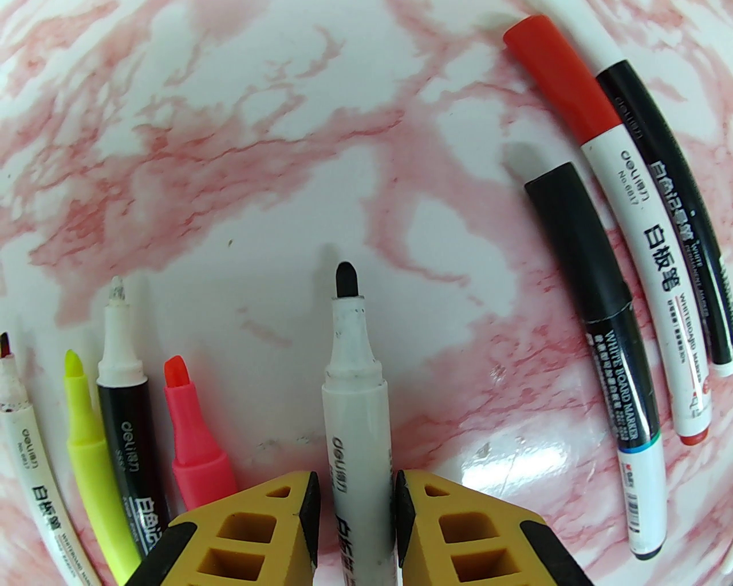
How far is the black cap @ (572, 229) from pixel (247, 324)? About 81 millimetres apart.
Quick one: depth of the black cap @ (572, 229)? Looks like 79 millimetres.
What depth would a depth sensor at the camera report for the red cap @ (564, 86)? That's 79 millimetres.
Calculate the distance from the uncapped white marker @ (353, 400) to the red cap @ (564, 86). Around 95 millimetres.
How much distance separates the camera from the uncapped white marker @ (353, 400)? Somewhere near 78 millimetres.
